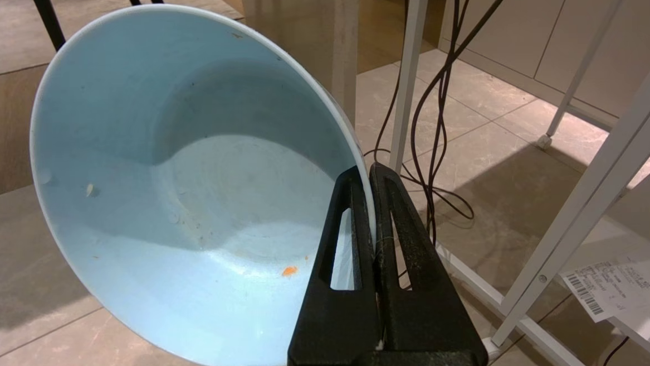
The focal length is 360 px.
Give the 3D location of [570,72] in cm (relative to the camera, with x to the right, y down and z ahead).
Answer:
(95.4, -43.0, 135.9)

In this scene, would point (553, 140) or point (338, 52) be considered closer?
point (338, 52)

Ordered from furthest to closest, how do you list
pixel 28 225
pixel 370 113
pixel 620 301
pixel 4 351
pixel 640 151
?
1. pixel 370 113
2. pixel 28 225
3. pixel 4 351
4. pixel 620 301
5. pixel 640 151

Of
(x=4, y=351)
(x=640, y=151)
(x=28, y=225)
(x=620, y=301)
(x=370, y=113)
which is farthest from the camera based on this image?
(x=370, y=113)

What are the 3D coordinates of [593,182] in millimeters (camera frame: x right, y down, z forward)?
(351, -1, 453)

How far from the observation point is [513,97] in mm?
1511

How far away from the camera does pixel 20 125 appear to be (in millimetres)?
1506

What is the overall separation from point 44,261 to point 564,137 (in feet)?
5.65

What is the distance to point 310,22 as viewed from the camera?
89.2 cm

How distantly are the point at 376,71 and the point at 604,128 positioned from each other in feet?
3.22

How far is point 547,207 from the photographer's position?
1058mm

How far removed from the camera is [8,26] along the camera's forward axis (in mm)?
2339

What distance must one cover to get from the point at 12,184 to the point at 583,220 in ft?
5.21

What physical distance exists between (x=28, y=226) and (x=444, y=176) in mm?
1283

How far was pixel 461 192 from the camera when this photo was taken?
1.11 metres

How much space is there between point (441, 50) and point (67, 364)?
6.255 feet

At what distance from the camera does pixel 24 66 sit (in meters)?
1.91

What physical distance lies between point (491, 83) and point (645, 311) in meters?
1.31

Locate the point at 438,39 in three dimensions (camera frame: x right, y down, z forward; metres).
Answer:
(0.605, -0.767, 1.915)

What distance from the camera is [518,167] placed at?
1.19 metres

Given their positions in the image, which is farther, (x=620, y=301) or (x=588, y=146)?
(x=588, y=146)

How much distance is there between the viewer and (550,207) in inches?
41.63

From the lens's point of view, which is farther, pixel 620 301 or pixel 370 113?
pixel 370 113
